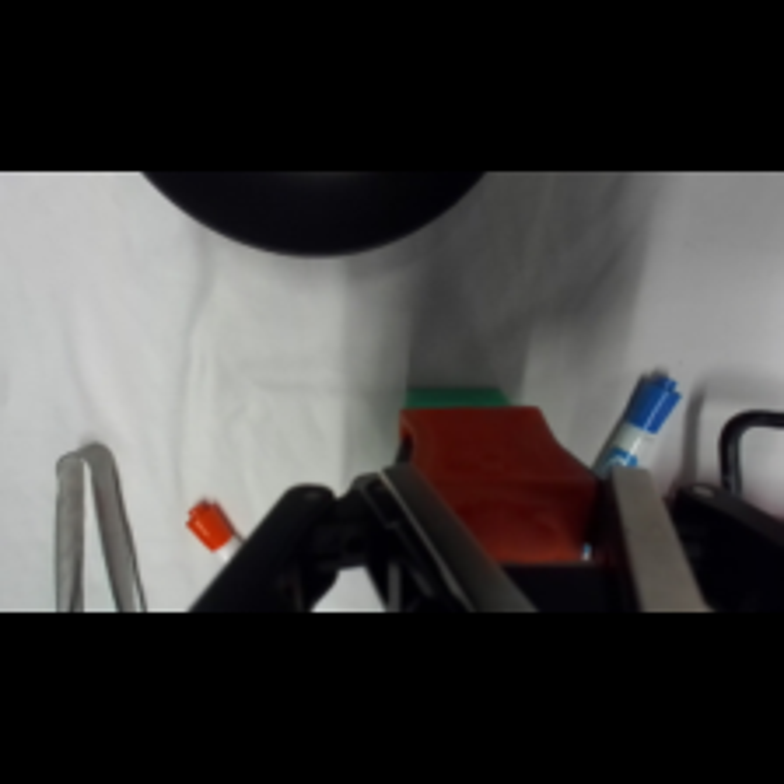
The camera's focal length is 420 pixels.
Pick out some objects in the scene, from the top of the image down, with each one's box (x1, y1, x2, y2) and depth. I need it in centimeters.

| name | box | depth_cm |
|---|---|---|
| black bowl | [147, 172, 483, 256] | 19.1 |
| blue marker | [595, 378, 682, 480] | 23.3 |
| green block | [406, 388, 511, 410] | 23.6 |
| metal tongs | [56, 444, 147, 612] | 27.1 |
| orange marker | [189, 500, 242, 564] | 26.7 |

